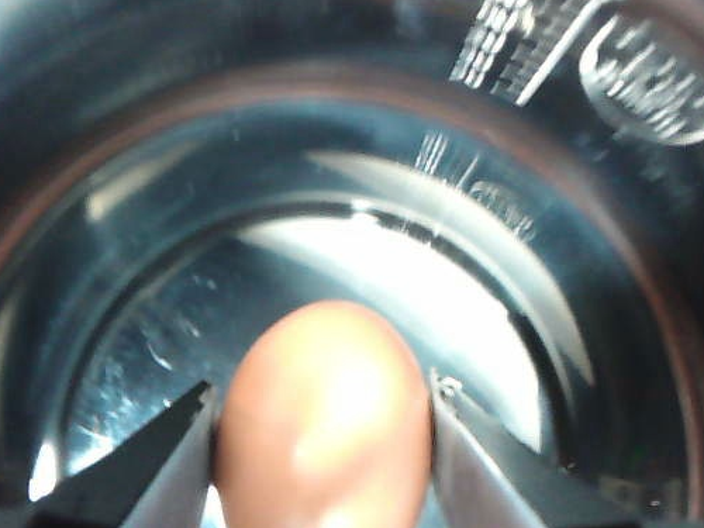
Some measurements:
Q1. Which is nearer in depth, the pot at pixel (x=152, y=149) or pixel (x=371, y=242)?
A1. the pot at pixel (x=152, y=149)

Q2. farther from camera: pixel (x=463, y=317) or pixel (x=539, y=513)?
A2. pixel (x=463, y=317)

Q3. From the camera, how far is pixel (x=265, y=290)? Answer in millimetres. A rough figure will do.
A3. ~180 millimetres

Q4. Please report the distance between the lens and pixel (x=514, y=438). Answer in millimetres. A rough figure will do.
A4. ~106 millimetres

Q5. Please estimate how far pixel (x=371, y=242) lies from the pot at pixel (x=152, y=149). Answer in millimetres. A rough figure will do.
A5. ~66 millimetres

Q6. I want to know how far pixel (x=173, y=380) is from the camera. Answer in millimetres. A rough figure will do.
A6. ~177 millimetres

Q7. Please give distance of pixel (x=173, y=380) from pixel (x=463, y=317). Answer in millimetres. A rough figure will do.
A7. ~84 millimetres

Q8. Next, the distance between pixel (x=265, y=290) and pixel (x=539, y=513). Answer in millimetres. A rough figure will do.
A8. ~111 millimetres

